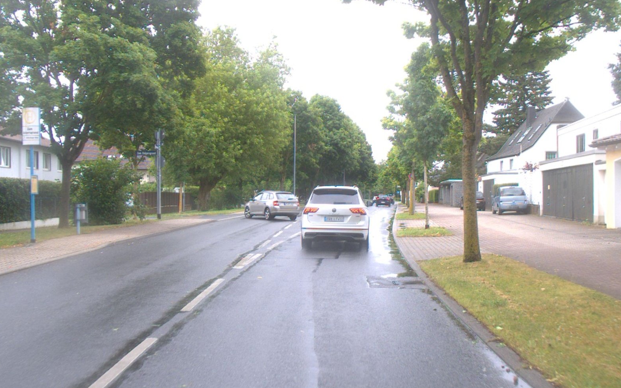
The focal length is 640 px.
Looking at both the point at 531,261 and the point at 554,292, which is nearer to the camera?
the point at 554,292

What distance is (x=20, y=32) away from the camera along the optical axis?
2129cm

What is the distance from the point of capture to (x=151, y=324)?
23.4ft

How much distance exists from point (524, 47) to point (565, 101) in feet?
200

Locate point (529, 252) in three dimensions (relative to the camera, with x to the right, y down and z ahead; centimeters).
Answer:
(478, 121, 1392)

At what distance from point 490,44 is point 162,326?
28.7 feet

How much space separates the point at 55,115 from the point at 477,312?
16823 millimetres

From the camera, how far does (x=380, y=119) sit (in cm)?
3843

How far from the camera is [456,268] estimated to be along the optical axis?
456 inches

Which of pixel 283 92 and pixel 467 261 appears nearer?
pixel 467 261

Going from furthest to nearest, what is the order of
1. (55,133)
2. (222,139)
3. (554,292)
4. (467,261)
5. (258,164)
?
(258,164), (222,139), (55,133), (467,261), (554,292)

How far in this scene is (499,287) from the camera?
937cm

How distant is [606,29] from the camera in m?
12.7

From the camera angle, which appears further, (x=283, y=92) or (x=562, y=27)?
(x=283, y=92)

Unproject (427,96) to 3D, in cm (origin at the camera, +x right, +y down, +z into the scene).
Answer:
(448, -359, 2446)

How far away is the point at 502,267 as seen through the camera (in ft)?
37.7

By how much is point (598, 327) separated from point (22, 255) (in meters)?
11.5

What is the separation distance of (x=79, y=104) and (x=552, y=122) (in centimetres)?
5813

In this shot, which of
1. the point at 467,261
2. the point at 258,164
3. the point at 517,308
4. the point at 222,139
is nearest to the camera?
the point at 517,308

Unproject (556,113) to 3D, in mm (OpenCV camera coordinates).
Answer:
(26341, -8275, 68180)

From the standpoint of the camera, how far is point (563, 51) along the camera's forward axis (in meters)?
13.7

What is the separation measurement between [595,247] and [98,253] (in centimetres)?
1121

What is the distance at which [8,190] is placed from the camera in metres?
26.9
